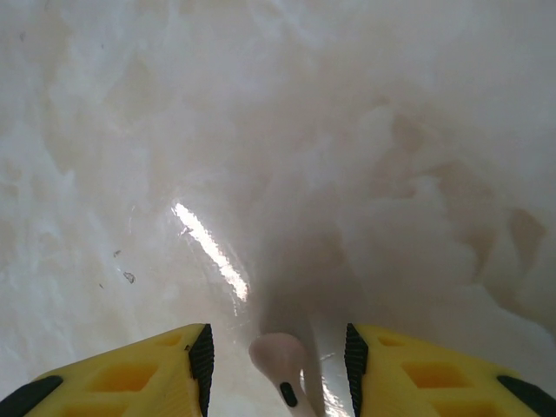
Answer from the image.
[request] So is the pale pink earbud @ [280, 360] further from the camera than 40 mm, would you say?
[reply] Yes.
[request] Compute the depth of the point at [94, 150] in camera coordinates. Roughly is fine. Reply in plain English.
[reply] That's 121 mm.
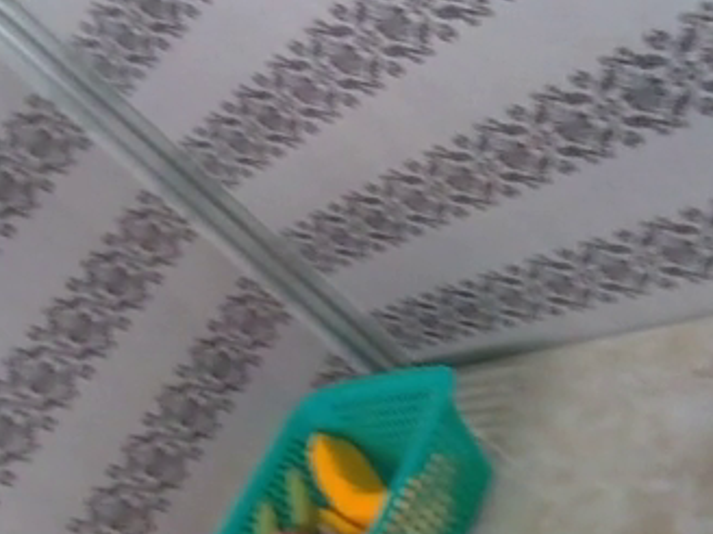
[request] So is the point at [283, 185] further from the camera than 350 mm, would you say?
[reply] Yes.
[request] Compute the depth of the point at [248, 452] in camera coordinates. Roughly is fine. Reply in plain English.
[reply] That's 870 mm.
